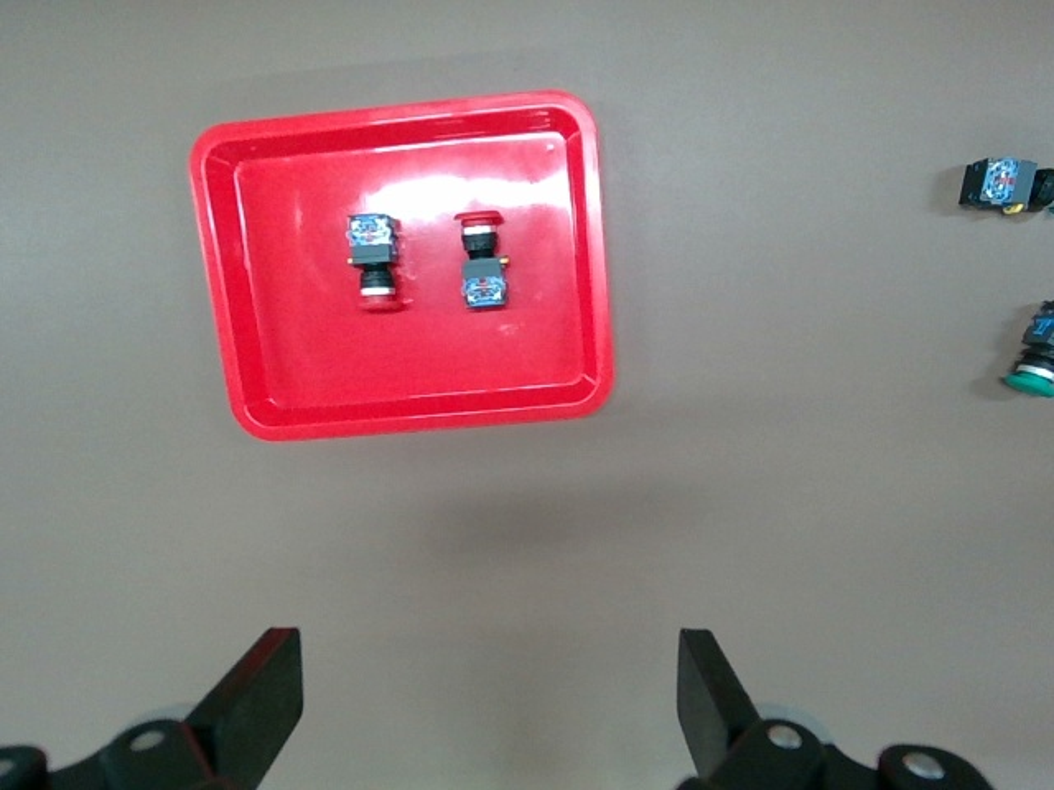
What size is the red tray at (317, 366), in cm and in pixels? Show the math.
True span ~ 33.1 cm
Opposite edges: (210, 285), (604, 250)
Span in pixels = sqrt((604 - 210)**2 + (285 - 250)**2) = 396 px
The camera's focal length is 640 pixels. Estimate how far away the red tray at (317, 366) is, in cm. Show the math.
Depth = focal length * true span / span in pixels = 640 * 33.1 / 396 = 53.5 cm
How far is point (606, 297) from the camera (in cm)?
52.9
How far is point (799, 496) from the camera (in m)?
0.583
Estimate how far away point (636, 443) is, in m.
0.577
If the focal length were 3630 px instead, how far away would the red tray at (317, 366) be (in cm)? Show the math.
Depth = focal length * true span / span in pixels = 3630 * 33.1 / 396 = 303.4 cm
